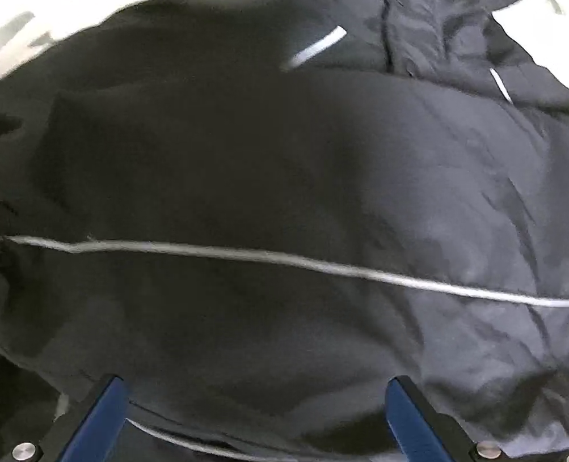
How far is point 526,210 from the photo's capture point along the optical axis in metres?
0.170

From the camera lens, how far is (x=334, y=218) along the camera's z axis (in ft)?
0.517

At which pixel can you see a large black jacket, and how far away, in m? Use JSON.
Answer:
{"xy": [289, 178], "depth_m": 0.162}

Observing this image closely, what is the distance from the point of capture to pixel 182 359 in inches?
5.31

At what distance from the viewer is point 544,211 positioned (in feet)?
0.553

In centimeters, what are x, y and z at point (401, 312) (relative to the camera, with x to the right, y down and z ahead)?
(5.4, 3.5, 15.0)

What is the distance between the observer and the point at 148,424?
5.00 inches

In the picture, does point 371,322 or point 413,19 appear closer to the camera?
point 371,322

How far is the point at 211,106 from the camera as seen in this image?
17.1cm

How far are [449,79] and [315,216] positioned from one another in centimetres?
13.1

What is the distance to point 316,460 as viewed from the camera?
0.126 metres

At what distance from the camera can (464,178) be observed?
0.171 m

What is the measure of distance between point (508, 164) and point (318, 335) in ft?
0.497

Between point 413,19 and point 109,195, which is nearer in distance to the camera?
point 109,195

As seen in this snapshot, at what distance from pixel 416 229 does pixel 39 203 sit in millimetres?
190

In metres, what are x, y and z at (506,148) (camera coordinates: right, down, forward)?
(0.134, -0.055, 0.178)

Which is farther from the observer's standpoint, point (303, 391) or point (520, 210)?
point (520, 210)

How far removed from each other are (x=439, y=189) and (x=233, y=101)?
114 millimetres
